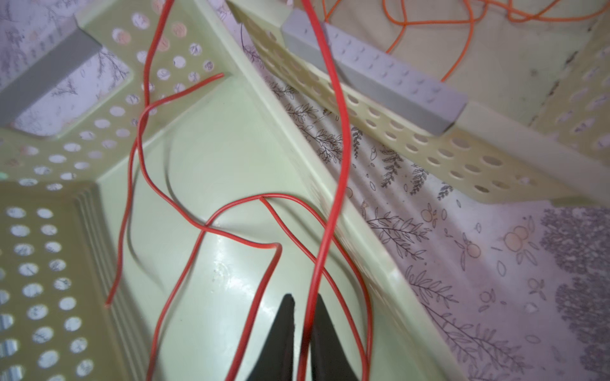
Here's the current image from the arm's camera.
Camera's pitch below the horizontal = 78 degrees
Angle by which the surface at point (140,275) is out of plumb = 89 degrees
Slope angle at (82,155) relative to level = 86 degrees
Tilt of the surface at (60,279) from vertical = 6 degrees
